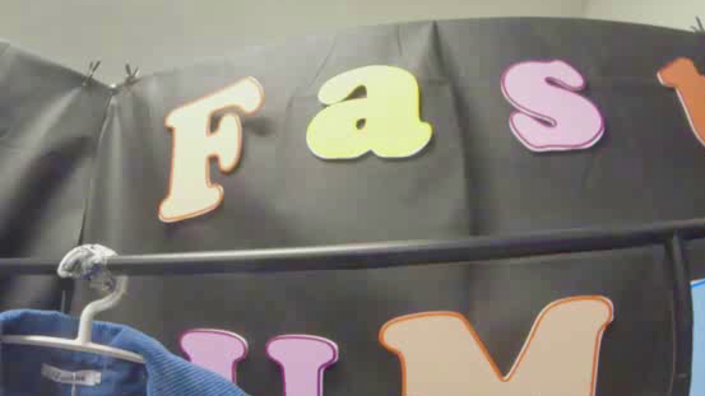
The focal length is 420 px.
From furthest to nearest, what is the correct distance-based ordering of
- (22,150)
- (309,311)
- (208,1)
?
(208,1) > (22,150) > (309,311)

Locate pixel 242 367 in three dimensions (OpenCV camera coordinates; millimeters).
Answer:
(-180, 326, 614)

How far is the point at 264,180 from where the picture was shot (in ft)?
2.55

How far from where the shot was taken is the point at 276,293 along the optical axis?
0.65 m

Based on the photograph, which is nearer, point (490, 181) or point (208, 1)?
point (490, 181)

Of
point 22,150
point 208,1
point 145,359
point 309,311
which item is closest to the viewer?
point 145,359

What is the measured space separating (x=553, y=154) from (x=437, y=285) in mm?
353

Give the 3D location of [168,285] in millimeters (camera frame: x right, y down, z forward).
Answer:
(-355, 191, 713)

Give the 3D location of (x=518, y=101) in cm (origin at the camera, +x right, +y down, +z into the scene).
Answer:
(33.8, -22.5, 75.4)

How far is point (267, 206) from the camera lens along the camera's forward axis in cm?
74.3

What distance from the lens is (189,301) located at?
68.9 cm

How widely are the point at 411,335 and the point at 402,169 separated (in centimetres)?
32.8

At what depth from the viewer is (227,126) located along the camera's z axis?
2.836 feet

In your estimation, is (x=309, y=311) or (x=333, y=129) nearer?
(x=309, y=311)

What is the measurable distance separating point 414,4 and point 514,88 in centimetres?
47.9

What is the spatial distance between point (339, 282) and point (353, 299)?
0.04 metres

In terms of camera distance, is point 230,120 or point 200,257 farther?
point 230,120

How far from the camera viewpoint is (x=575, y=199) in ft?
2.07

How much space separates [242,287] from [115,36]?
1.12 m

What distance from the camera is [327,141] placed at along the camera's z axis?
31.09 inches

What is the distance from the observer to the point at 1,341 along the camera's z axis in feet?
0.65

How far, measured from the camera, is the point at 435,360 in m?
0.53

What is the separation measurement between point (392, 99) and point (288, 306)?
499 mm
